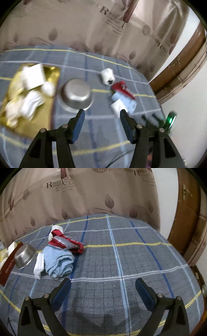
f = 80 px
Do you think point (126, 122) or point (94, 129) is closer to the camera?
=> point (126, 122)
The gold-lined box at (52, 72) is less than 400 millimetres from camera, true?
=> yes
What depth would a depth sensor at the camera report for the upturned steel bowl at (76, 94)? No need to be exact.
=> 229 millimetres
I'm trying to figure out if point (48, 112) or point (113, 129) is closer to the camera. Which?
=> point (48, 112)
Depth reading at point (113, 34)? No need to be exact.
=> 370 millimetres
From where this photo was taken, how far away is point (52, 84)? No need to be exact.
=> 222 millimetres
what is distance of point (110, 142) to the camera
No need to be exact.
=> 210 millimetres
